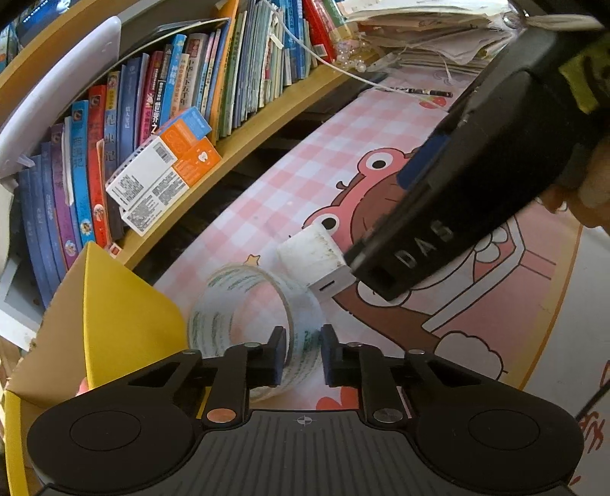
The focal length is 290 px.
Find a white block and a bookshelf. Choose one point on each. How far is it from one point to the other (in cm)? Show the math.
White block: pixel (312, 259), depth ≈ 20.2 cm
Bookshelf: pixel (233, 148), depth ≈ 34.3 cm
Offset across the image ≈ 17.7 cm
Depth offset = 34.3 - 20.2 = 14.1 cm
Distance = sqrt(offset across the image^2 + depth offset^2) = sqrt(17.7^2 + 14.1^2) = 22.6 cm
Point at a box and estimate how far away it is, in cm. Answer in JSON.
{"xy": [170, 162], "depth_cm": 29.8}
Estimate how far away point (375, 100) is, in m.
0.355
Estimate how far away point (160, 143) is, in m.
0.279
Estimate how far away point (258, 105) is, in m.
0.386
